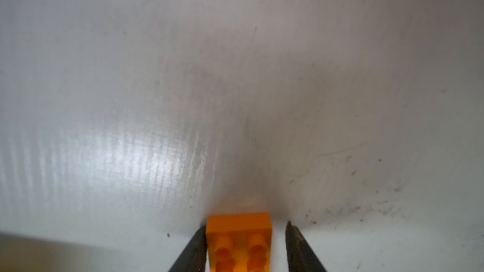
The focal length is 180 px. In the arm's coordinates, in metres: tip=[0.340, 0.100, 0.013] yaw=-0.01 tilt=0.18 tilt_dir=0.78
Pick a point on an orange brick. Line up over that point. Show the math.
Orange brick: pixel (239, 235)
Where the gripper would land: (243, 240)
Gap right in the image ≈ -0.003 m
Gap up in the image ≈ 0.010 m
Image right, in the arm's axes = (cos(yaw), sin(yaw)) = (cos(-0.01), sin(-0.01)) = (1.000, -0.010)
Image up, in the arm's axes = (-sin(yaw), cos(yaw)) = (0.010, 1.000)
Move = gap right × image right + gap up × image up = -0.003 × (1.000, -0.010) + 0.010 × (0.010, 1.000) = (-0.003, 0.010) m
Target = tip + move = (0.340, 0.100) + (-0.003, 0.010) = (0.337, 0.110) m
Length of the move = √((-0.003)² + 0.010²) = 0.010 m
Lined up before moving (within 0.02 m)? 0.010 < 0.02, so yes
